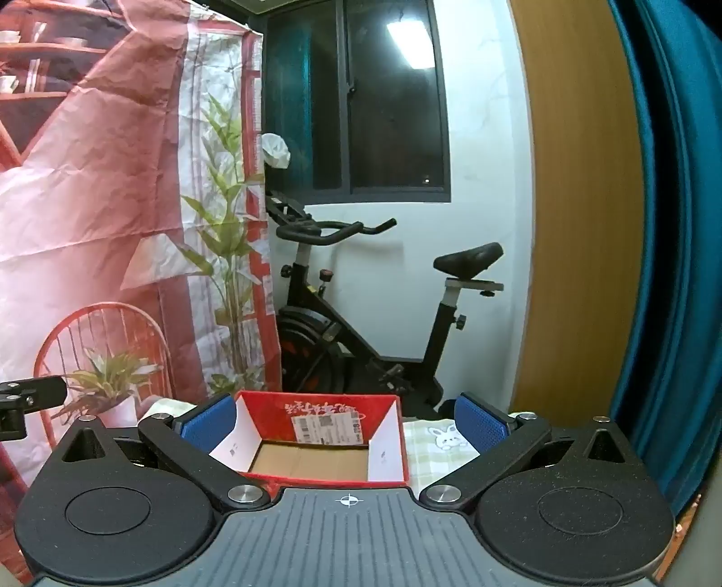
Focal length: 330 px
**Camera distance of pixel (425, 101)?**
1.30 m.

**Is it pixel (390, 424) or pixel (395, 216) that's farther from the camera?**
Pixel (395, 216).

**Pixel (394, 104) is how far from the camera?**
1.36 m.

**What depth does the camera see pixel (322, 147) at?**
1.58 m.

